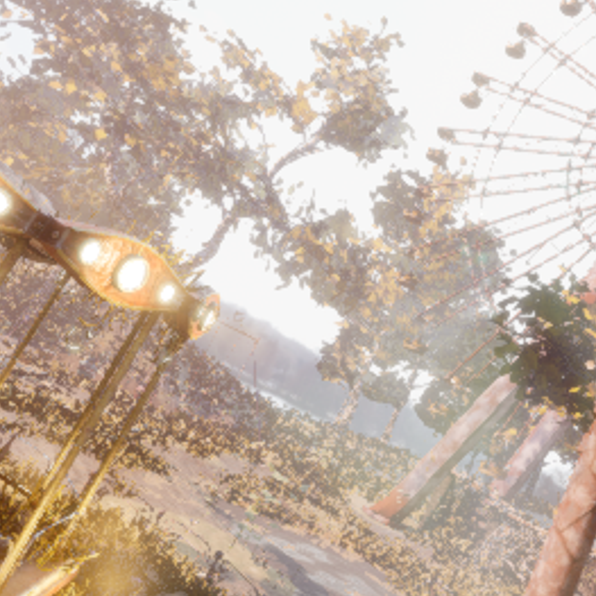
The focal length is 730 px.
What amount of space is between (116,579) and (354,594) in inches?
493

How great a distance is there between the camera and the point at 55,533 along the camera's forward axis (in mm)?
11449

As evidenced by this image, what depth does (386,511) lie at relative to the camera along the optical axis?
1593 inches

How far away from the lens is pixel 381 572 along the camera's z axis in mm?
29041

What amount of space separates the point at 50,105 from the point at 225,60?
2546 centimetres

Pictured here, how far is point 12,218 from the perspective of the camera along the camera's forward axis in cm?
693

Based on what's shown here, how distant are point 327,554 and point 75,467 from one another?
10.5 m

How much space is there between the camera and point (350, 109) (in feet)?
198

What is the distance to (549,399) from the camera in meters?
25.0

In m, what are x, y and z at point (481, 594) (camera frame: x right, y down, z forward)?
(7.60, 11.94, 29.18)

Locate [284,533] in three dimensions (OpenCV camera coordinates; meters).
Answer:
(-0.14, 8.65, 28.36)

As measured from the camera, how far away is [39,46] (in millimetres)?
53128

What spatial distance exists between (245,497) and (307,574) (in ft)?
23.0

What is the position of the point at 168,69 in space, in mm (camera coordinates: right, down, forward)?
(-8742, -16852, 55397)

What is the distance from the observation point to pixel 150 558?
14.0m

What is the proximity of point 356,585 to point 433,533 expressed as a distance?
13759 mm

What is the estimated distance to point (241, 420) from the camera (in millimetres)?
58842
